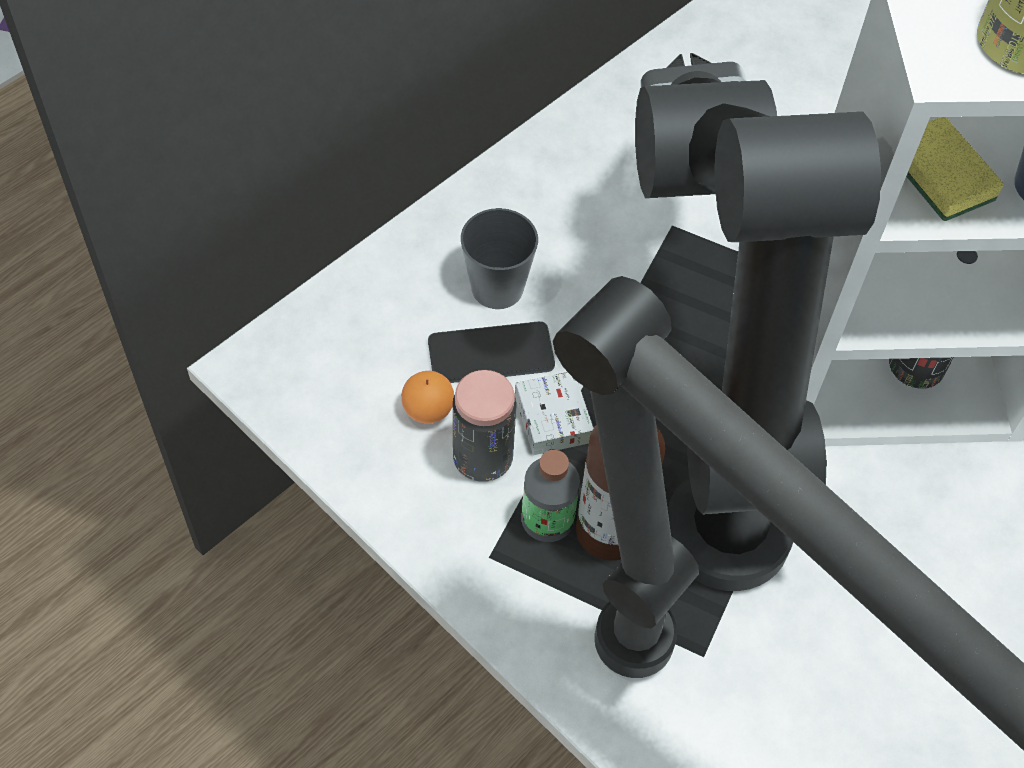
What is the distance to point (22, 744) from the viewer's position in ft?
6.96

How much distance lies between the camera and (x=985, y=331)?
148.7 cm

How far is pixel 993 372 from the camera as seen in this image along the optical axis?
168.0 centimetres

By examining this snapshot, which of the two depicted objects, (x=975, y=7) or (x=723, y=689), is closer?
(x=975, y=7)

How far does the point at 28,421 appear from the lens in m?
2.41

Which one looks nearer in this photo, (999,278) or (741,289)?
(741,289)

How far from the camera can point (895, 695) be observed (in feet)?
4.87

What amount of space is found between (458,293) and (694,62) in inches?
15.64

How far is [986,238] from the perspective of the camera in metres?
1.32

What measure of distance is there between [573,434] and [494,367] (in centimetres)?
13.7

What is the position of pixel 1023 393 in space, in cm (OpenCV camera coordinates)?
(57.3, 1.1, 160.1)

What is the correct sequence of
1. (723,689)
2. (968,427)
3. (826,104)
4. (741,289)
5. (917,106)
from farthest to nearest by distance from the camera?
1. (826,104)
2. (968,427)
3. (723,689)
4. (741,289)
5. (917,106)

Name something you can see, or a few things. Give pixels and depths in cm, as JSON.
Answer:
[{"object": "jar", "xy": [483, 425], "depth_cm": 149.7}, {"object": "phone", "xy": [492, 350], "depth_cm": 168.7}]

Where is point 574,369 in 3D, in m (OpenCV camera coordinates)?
(0.049, -0.011, 1.120)

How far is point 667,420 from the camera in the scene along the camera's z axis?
109.7 cm

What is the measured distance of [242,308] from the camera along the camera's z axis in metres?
1.91

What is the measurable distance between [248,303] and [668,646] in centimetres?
78.0

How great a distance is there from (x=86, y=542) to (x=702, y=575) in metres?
1.18
